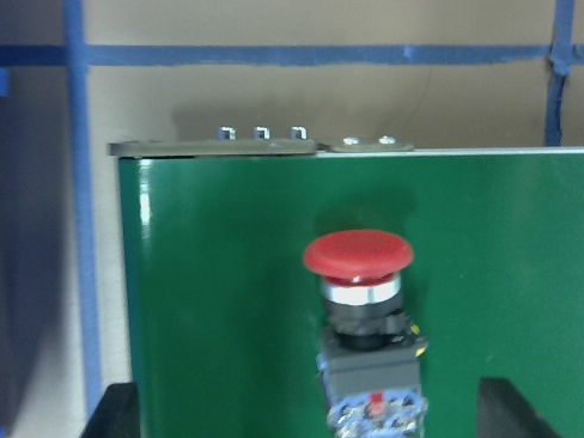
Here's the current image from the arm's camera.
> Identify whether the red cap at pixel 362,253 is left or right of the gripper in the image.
Right, that's it.
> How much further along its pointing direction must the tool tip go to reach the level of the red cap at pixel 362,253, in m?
0.051 m.
